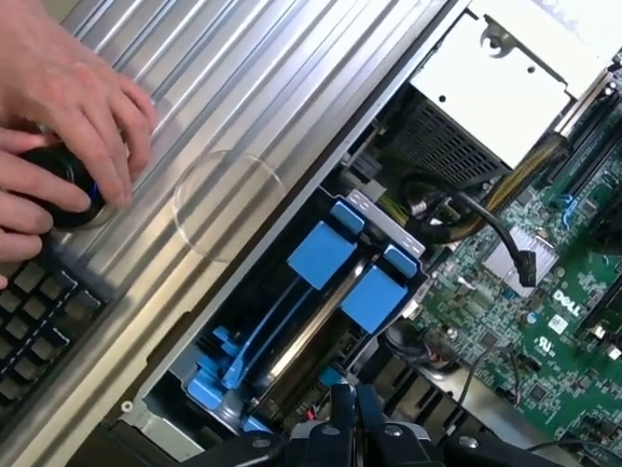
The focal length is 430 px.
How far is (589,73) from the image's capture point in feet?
0.625

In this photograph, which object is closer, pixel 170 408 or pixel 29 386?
pixel 170 408

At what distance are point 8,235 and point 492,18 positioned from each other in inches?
12.56

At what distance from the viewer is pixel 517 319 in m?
0.339

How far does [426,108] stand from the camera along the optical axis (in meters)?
0.201

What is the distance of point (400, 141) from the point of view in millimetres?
264

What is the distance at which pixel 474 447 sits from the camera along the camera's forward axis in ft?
0.320

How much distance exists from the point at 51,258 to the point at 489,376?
367mm

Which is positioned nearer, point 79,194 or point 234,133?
point 79,194

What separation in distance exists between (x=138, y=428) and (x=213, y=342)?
0.060 meters

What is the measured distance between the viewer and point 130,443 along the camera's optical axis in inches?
7.26

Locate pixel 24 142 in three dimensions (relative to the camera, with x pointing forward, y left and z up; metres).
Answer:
(0.303, 0.203, 0.064)

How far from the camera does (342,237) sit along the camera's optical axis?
20.1cm

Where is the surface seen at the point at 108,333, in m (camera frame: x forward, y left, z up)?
(0.362, 0.172, -0.085)

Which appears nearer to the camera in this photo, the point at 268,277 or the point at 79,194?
the point at 268,277

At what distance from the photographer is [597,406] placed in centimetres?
33.9

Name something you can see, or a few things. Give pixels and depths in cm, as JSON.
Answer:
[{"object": "disk", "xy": [332, 297], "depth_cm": 20.9}]

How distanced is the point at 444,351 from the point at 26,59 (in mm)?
359
